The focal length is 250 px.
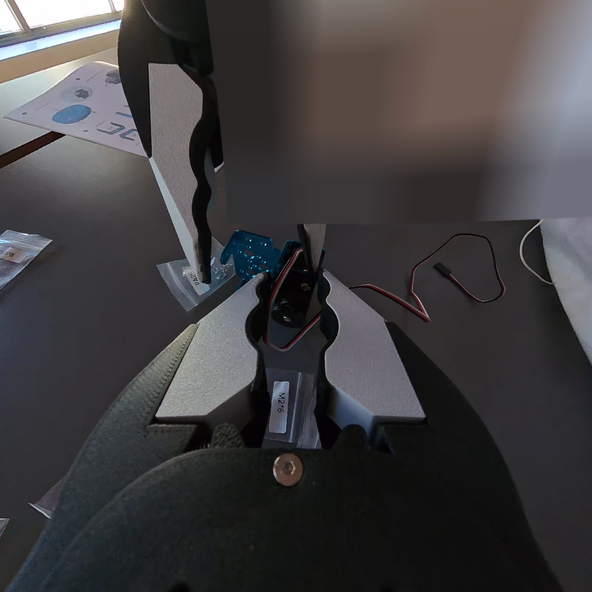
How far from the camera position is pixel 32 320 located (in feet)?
0.56

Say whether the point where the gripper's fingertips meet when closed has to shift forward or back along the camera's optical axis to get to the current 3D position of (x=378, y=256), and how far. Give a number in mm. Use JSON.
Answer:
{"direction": "forward", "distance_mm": 84}

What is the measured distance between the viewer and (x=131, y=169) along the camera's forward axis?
273 mm

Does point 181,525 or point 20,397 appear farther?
point 20,397

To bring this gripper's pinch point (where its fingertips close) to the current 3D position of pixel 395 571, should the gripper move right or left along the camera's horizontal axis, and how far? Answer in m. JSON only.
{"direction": "right", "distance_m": 0.016}

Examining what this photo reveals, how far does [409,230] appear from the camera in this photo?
0.26 m

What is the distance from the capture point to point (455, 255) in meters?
0.25

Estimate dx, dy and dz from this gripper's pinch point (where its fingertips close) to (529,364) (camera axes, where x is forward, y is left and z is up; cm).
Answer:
(3.5, -17.7, -6.6)

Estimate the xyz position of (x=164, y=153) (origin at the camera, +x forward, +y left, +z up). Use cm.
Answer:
(11.9, 6.3, 6.8)

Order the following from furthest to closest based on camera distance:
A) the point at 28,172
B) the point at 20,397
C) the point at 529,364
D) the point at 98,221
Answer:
the point at 28,172, the point at 98,221, the point at 529,364, the point at 20,397

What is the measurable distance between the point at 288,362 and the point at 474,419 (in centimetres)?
12.0

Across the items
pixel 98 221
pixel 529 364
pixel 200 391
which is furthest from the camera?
pixel 98 221

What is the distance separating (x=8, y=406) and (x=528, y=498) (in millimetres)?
299

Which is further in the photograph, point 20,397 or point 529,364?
point 529,364

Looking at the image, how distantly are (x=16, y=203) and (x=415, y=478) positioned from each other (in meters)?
0.35

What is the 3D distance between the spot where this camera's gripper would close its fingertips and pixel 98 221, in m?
0.20

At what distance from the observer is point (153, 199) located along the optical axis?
25.0 centimetres

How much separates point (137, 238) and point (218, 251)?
7.5 centimetres

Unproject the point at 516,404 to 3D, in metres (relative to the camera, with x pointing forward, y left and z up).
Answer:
(0.170, -0.151, -0.074)

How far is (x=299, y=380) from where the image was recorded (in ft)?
0.54

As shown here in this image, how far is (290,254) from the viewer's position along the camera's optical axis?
0.524 feet

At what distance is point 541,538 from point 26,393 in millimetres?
297

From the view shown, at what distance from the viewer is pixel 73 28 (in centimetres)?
267.8

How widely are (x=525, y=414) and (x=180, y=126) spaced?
267 millimetres

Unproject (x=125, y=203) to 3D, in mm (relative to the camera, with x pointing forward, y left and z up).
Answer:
(243, 166, 90)

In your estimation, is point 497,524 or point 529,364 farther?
point 529,364

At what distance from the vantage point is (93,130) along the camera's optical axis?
307mm
